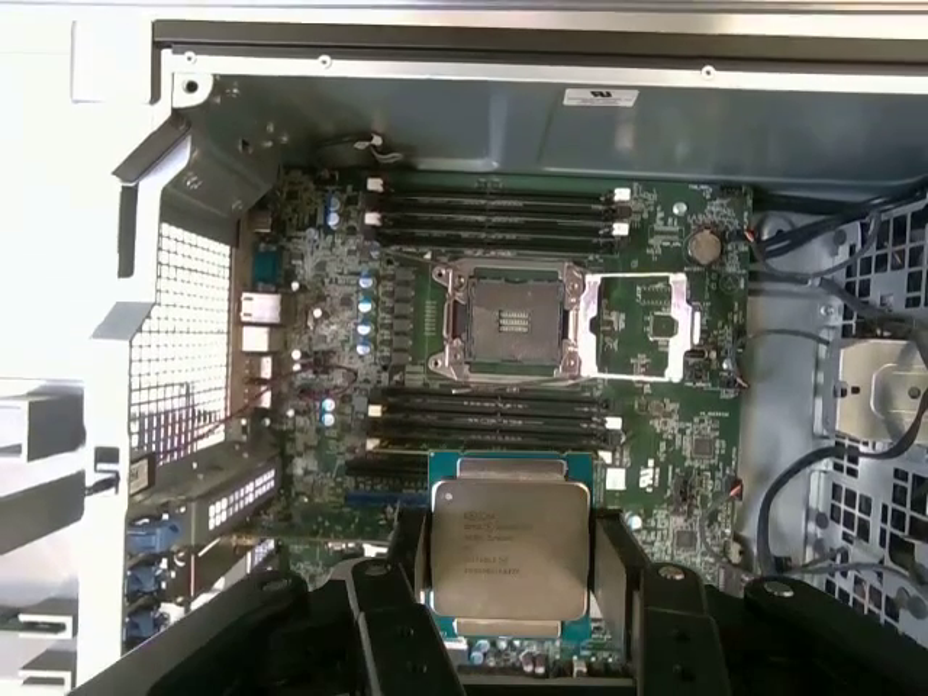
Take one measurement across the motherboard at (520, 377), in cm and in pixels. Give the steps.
True size ~ 29.5 cm
Edge pixels: (255, 377), (738, 377)
Apparent size = 738 - 255 = 483 px
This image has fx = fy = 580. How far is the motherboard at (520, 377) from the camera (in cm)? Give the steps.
Distance = focal length * true size / apparent size = 580 * 29.5 / 483 = 35.4 cm
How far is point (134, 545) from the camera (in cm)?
24.0
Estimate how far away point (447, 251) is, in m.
0.357
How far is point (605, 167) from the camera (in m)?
0.339
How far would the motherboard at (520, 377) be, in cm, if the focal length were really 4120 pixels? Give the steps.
Distance = focal length * true size / apparent size = 4120 * 29.5 / 483 = 251.6 cm
